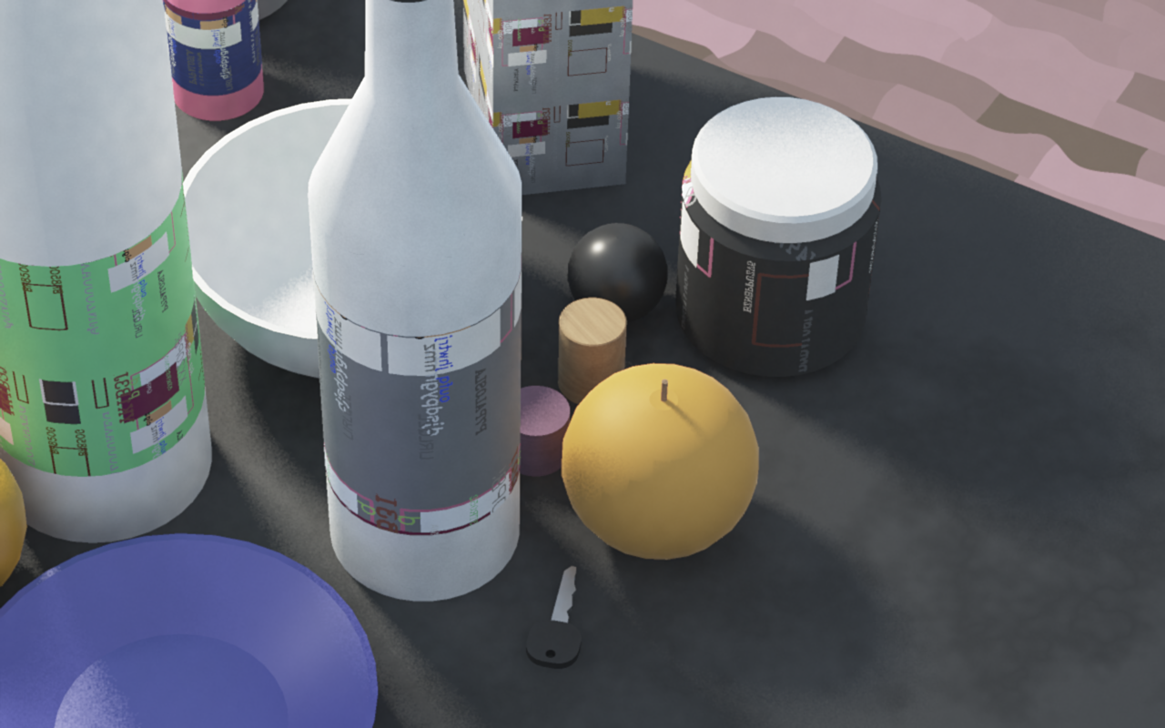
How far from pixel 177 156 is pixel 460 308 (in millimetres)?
125

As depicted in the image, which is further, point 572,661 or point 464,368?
point 572,661

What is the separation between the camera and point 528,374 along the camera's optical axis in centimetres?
124.4

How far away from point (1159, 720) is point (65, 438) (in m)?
0.432

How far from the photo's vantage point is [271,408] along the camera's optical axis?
1228mm

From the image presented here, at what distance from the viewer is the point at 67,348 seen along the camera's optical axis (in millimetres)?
1095

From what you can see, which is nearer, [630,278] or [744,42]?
[630,278]

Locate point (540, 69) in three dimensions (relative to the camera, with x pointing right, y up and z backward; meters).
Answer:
(-0.018, 0.126, -1.266)

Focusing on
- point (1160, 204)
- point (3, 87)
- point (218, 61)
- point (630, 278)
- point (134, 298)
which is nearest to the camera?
point (3, 87)

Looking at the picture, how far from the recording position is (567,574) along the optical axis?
45.89 inches

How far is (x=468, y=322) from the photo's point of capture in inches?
41.44

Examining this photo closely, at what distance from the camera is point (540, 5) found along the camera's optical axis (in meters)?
1.240

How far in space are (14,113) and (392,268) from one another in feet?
0.459

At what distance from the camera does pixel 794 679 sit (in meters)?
1.136

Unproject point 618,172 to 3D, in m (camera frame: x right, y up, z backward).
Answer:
(0.016, 0.086, -1.318)

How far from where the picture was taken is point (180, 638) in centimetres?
113.9

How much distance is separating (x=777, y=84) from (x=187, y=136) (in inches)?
54.30

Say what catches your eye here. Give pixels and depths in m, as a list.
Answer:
- cylinder (542, 429): 1.189 m
- jar (777, 237): 1.183 m
